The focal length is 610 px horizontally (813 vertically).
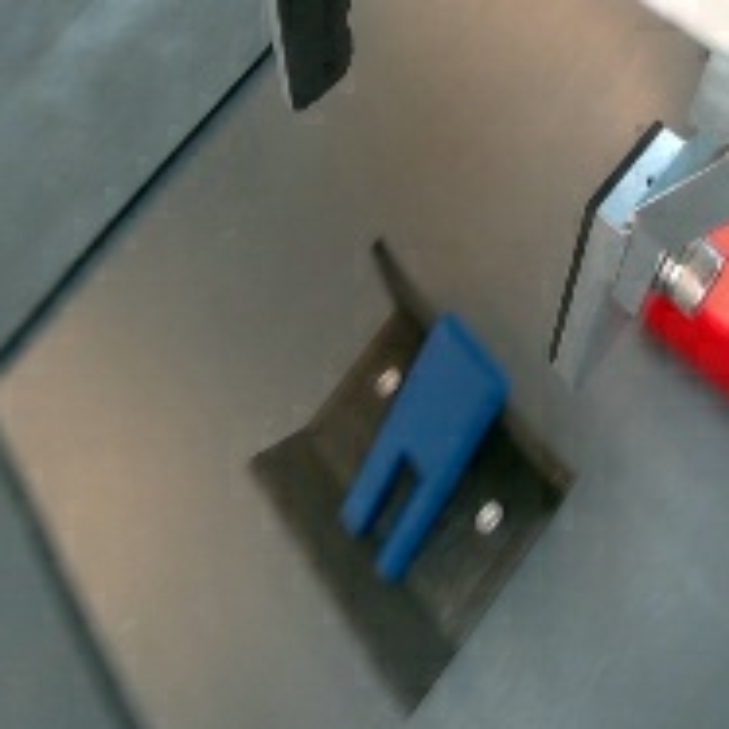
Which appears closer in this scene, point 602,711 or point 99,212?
point 602,711

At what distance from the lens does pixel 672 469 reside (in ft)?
0.994

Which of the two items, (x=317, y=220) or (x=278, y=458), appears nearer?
(x=278, y=458)

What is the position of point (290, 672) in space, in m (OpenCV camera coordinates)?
(-0.038, 0.120, 0.327)

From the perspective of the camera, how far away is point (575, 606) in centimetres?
30.1

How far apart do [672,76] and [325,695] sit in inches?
12.94

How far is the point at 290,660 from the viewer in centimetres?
32.8

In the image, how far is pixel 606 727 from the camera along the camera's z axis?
11.34 inches

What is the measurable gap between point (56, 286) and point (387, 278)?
238 millimetres

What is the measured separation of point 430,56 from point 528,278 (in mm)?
131

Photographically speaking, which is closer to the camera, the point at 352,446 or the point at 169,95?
the point at 352,446

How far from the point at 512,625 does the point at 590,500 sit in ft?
0.203

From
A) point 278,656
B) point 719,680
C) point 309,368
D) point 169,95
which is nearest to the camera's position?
point 719,680

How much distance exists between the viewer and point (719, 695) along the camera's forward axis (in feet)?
0.917

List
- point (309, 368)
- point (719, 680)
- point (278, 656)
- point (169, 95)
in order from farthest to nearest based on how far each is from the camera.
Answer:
point (169, 95), point (309, 368), point (278, 656), point (719, 680)

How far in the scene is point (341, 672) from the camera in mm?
321

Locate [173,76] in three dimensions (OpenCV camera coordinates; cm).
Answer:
(-12.3, -14.0, 39.2)

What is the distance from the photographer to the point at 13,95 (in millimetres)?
371

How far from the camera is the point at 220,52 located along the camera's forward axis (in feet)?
1.303

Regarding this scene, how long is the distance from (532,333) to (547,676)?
132mm

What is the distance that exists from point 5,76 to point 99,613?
0.798ft

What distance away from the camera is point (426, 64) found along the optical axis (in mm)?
383

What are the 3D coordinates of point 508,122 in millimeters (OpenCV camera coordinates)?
(88, -111, 362)
